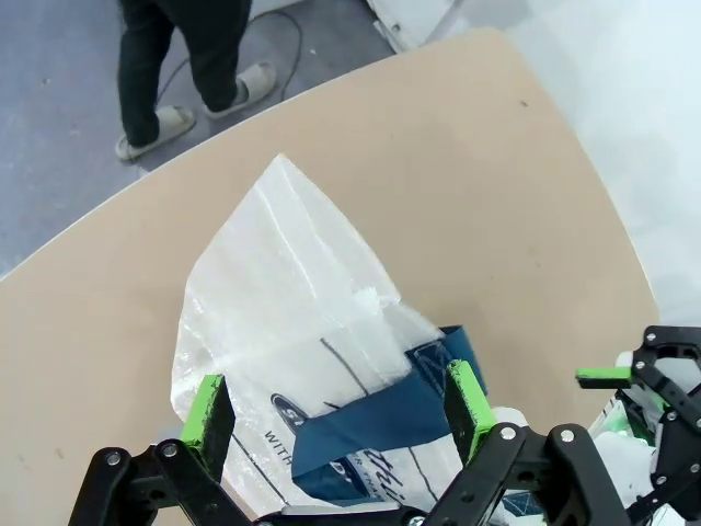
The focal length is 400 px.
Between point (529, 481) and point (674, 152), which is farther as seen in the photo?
point (674, 152)

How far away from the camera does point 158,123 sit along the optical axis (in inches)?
44.49

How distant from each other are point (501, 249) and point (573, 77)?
3.177 ft

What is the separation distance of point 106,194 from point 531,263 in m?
1.289

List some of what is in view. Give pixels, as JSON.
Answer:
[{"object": "shopping bag", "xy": [287, 330]}]

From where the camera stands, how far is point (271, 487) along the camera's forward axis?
0.361 m

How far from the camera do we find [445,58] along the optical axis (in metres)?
0.491

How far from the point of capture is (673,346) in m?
0.181

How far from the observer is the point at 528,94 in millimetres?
525

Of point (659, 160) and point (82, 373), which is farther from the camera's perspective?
point (659, 160)

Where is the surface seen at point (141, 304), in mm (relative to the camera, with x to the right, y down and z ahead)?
(-204, 35, 353)

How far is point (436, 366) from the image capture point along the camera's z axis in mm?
188

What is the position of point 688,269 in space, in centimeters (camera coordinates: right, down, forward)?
(112.6, 0.1, 97.8)

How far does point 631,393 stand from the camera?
20.1 cm

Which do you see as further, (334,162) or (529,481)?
(334,162)

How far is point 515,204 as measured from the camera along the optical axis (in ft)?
1.589

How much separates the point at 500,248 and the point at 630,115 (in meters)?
0.915

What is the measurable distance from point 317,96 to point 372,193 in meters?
0.132
